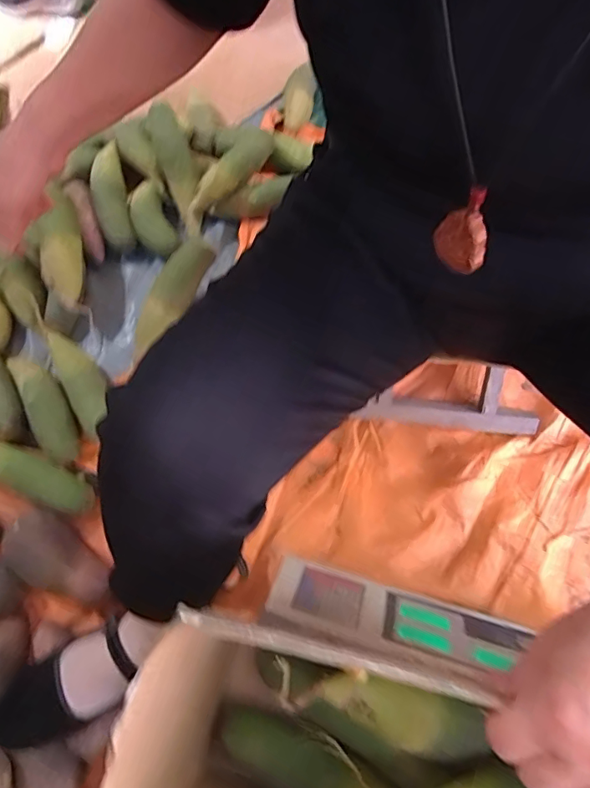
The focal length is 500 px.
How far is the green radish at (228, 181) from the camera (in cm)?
84.6
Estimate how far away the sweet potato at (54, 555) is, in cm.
63.6
